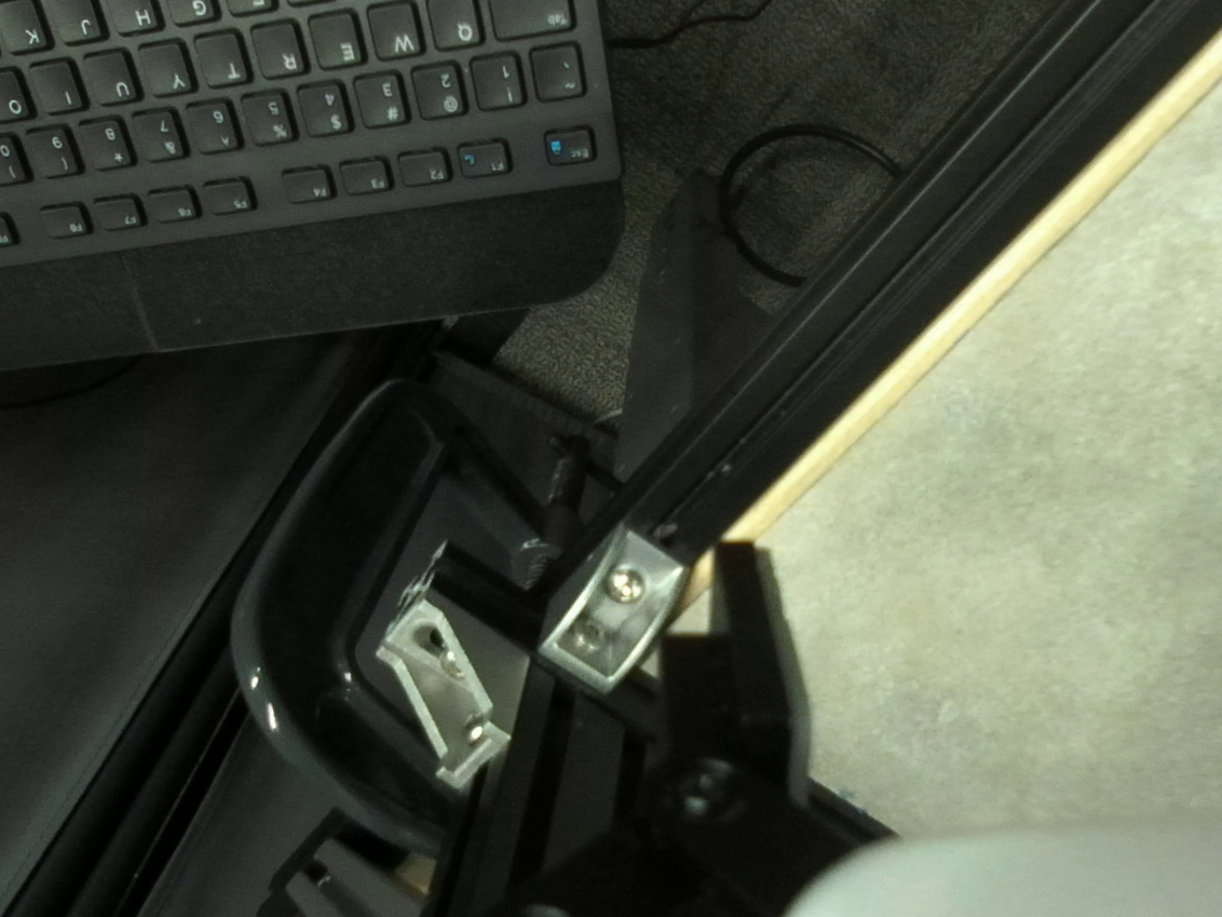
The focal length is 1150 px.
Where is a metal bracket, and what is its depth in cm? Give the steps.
Pixel: (618, 599)
Endpoints: (566, 673), (657, 547)
Size in pixels = √((657 − 566)² + (673 − 547)²) = 155 px
Physical size ≈ 3.5 cm
Depth = focal length × physical size ÷ size in pixels = 1150 × 3.5 ÷ 155 = 26.0 cm
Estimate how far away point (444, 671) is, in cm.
25.0
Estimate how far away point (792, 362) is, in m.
0.24
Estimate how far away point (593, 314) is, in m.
1.17
